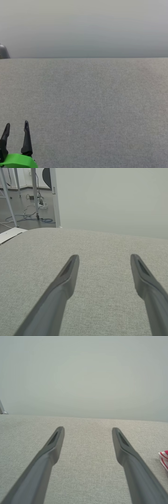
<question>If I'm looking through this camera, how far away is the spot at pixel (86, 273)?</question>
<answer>282 mm.</answer>
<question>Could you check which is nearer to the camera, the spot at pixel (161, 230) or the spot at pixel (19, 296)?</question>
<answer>The spot at pixel (19, 296).</answer>
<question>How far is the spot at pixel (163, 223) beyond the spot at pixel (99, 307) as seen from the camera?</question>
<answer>383 mm.</answer>
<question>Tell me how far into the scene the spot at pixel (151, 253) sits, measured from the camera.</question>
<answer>338 mm.</answer>
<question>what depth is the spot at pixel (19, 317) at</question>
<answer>214 mm.</answer>
